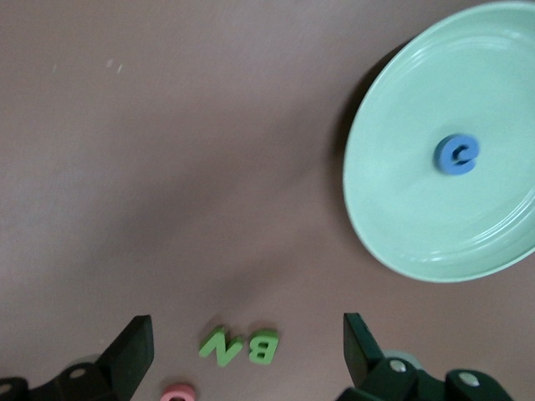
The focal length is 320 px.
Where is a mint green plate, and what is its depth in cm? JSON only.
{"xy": [435, 225], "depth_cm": 26.3}
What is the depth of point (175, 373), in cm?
30.2
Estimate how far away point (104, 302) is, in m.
0.270
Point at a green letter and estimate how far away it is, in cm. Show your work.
Pixel: (264, 340)
Edge pixels: (250, 346), (275, 347)
Apparent span = √((275 − 250)² + (347 − 346)²) = 25 px
True span ≈ 2.4 cm
Distance from the camera = focal length × true span / apparent span = 320 × 2.4 / 25 = 30.7 cm
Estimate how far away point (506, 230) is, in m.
0.265
